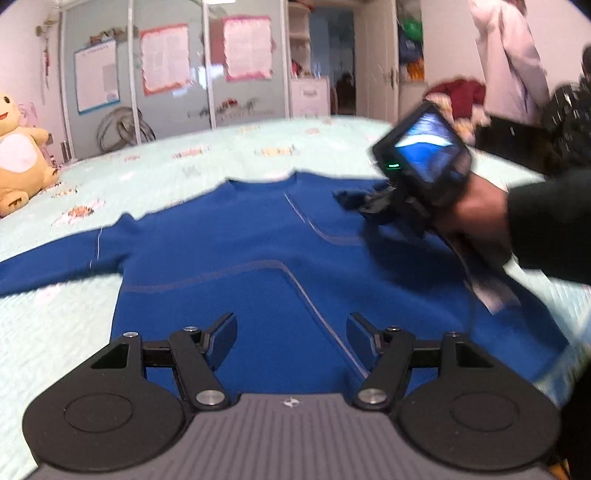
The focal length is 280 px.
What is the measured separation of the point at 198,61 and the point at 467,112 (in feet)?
6.830

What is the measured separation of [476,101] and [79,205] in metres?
1.980

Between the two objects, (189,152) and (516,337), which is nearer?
(516,337)

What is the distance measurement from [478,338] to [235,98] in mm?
2463

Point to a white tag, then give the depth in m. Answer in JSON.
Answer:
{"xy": [499, 295], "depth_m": 0.207}

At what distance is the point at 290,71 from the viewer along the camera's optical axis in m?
2.103

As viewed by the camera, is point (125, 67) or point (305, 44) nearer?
point (125, 67)

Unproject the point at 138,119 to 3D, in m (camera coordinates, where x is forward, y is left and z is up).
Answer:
(1.907, 1.307, 1.126)

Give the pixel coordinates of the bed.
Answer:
[55,332]

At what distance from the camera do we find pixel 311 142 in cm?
89.8

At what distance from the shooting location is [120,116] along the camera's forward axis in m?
1.815

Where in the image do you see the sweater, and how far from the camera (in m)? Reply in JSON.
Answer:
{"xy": [259, 281], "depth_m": 0.263}

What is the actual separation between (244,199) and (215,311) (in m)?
0.255

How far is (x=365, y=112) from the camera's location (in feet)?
10.008

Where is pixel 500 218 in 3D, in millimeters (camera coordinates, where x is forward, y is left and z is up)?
(188, -182, 29)

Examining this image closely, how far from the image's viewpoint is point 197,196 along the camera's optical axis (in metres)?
0.472

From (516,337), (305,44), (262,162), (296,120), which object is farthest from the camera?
(305,44)

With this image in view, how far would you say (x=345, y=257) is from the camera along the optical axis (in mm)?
281

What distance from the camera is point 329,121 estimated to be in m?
1.387

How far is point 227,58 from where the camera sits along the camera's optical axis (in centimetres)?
188.1
